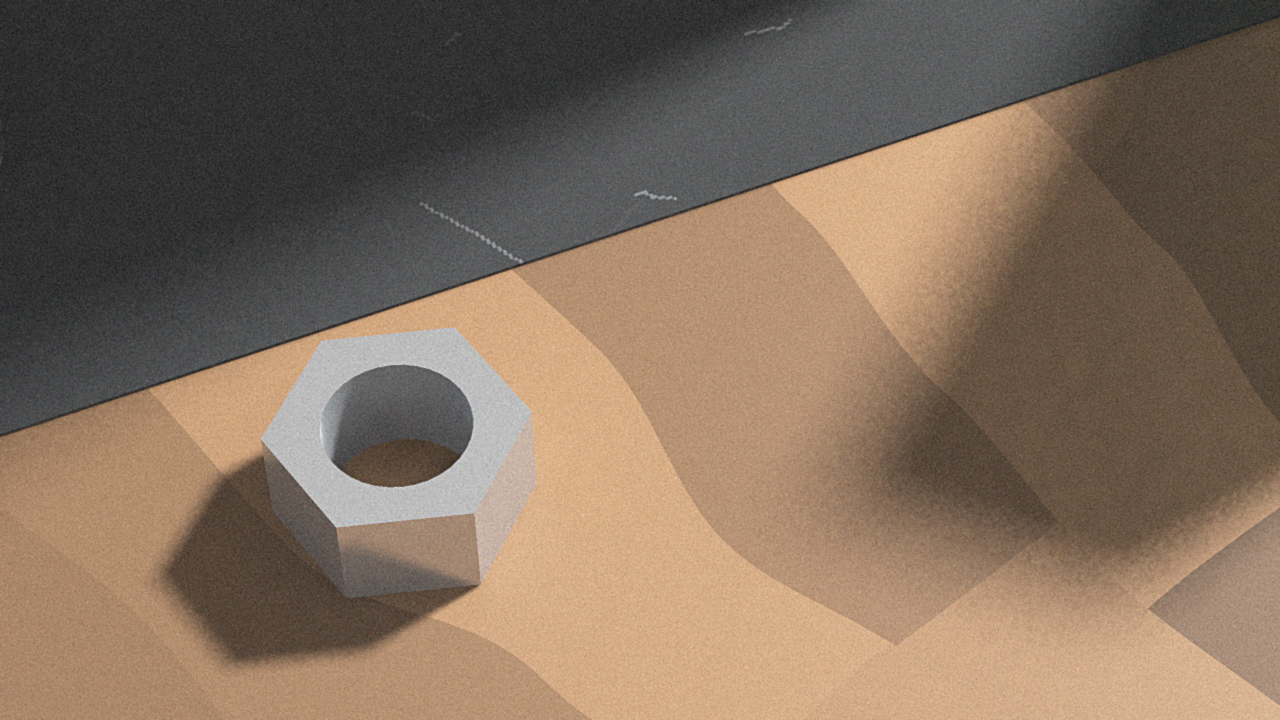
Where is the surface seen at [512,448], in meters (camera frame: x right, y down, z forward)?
(-0.017, 0.012, 0.489)

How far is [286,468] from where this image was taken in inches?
19.16

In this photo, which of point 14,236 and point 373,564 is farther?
point 14,236

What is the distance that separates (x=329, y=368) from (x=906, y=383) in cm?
8.3

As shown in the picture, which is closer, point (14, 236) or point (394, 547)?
point (394, 547)

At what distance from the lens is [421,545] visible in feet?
1.59

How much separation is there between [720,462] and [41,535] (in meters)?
0.10

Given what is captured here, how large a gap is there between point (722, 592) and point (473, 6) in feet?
0.38

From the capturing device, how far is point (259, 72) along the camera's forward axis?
554 mm

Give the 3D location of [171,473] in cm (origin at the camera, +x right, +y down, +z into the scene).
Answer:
(-6.6, 1.6, 50.8)

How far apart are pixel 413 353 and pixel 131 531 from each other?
47mm

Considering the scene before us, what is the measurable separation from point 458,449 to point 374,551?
1.09 inches

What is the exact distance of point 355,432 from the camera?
1.657 feet

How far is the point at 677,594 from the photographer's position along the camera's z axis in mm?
493

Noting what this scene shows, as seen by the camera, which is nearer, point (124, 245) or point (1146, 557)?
point (1146, 557)

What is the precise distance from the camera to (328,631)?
491 mm

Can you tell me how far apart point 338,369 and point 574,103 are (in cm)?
7.3

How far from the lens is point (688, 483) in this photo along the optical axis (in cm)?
50.5

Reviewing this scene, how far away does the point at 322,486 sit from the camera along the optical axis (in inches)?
19.08

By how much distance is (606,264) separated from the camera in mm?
530

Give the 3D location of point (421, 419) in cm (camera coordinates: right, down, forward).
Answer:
(-3.1, 0.8, 50.7)
